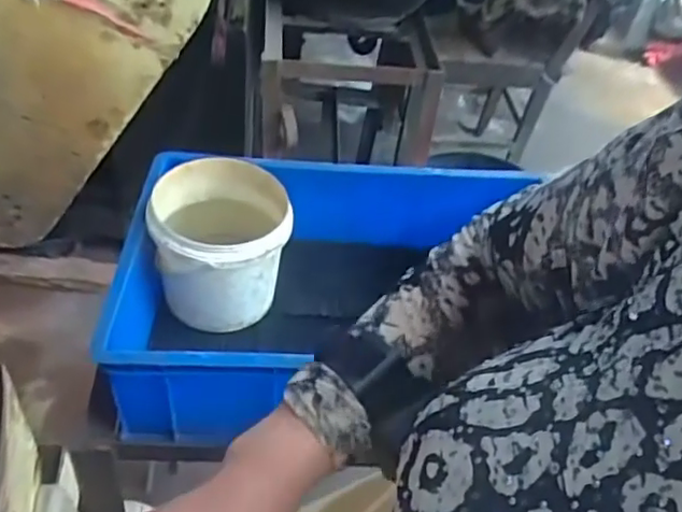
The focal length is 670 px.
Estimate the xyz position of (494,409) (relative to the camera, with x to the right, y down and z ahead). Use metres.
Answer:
(0.059, 0.059, 0.258)

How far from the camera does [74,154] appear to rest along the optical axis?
4.634 feet

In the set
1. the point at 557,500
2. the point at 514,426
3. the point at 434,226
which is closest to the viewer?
the point at 557,500

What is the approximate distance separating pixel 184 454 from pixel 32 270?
1194 millimetres

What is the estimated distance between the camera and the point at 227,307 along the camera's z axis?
800 mm

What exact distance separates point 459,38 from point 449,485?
2.27 meters

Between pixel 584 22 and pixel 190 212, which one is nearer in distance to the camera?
pixel 190 212

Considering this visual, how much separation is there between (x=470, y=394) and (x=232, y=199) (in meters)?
0.63

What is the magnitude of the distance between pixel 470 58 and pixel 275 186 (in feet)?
4.39

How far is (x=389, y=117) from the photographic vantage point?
2.69 meters

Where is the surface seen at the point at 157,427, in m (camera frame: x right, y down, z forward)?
(-0.194, 0.181, 0.707)

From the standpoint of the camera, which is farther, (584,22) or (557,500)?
(584,22)

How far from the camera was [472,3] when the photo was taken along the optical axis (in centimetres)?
218.4

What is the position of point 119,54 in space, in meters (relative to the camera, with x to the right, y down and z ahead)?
(-0.418, -0.381, 1.267)

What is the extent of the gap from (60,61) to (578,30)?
1.42m

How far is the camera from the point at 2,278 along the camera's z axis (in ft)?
5.58

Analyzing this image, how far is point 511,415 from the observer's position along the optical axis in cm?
25.1

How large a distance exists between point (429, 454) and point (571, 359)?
0.07 meters

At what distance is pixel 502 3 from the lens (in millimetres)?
1856

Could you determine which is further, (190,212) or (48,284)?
(48,284)

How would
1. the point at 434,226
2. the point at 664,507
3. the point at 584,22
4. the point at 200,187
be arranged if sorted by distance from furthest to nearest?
1. the point at 584,22
2. the point at 434,226
3. the point at 200,187
4. the point at 664,507

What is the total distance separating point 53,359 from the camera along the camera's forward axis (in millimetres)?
1636

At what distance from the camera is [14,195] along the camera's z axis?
146.7 cm
